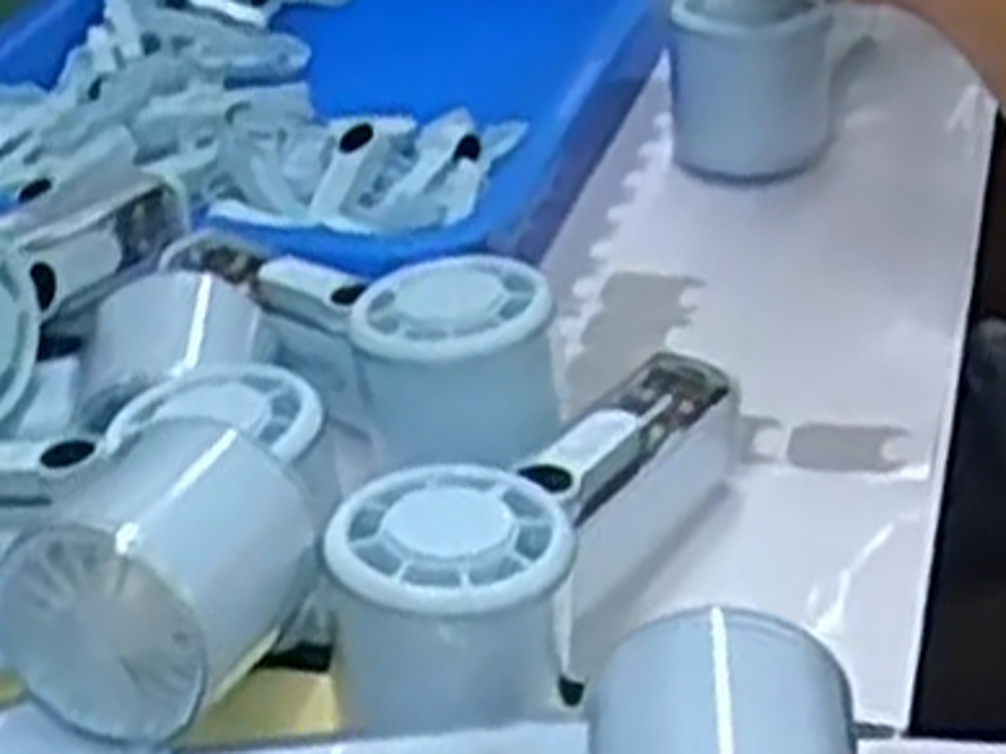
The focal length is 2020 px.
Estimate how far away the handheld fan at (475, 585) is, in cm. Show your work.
Endpoints: (333, 637), (736, 457)
Real size ≈ 11.4 cm
Size in the image = √((736 - 333)² + (637 - 457)²) = 441 px
Distance from the camera = focal length × real size / size in the image = 2020 × 11.4 / 441 = 52.2 cm
